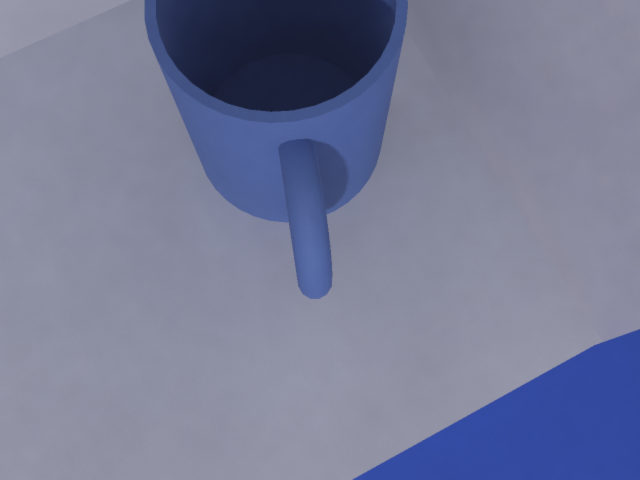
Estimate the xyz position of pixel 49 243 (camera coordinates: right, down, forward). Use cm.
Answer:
(-9.6, 0.1, 25.4)

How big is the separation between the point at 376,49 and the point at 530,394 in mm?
129

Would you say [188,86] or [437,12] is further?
[437,12]

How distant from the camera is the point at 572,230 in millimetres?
227

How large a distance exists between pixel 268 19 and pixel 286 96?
1.17 inches

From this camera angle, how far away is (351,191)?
24.9cm

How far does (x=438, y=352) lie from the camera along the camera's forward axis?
0.24 m

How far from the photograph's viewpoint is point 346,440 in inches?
9.29

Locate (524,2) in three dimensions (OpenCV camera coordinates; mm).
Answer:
(54, -63, 191)

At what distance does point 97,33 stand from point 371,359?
0.16 m

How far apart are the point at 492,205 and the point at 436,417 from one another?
0.254 ft

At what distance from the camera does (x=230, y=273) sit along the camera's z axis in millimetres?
251

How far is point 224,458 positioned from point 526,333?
0.11m

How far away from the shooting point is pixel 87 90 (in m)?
0.27

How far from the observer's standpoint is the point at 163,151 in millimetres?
264

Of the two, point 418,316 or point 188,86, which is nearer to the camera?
point 188,86

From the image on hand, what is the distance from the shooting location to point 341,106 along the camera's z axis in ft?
0.58

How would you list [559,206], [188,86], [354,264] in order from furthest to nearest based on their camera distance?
[354,264], [559,206], [188,86]

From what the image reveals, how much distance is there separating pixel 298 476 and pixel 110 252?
0.10 metres

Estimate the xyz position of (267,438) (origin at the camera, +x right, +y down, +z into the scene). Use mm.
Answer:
(-17, 65, 236)

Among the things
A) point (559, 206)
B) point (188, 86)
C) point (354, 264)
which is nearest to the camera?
point (188, 86)

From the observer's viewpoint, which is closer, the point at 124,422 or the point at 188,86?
the point at 188,86

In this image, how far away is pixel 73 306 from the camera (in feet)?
0.81
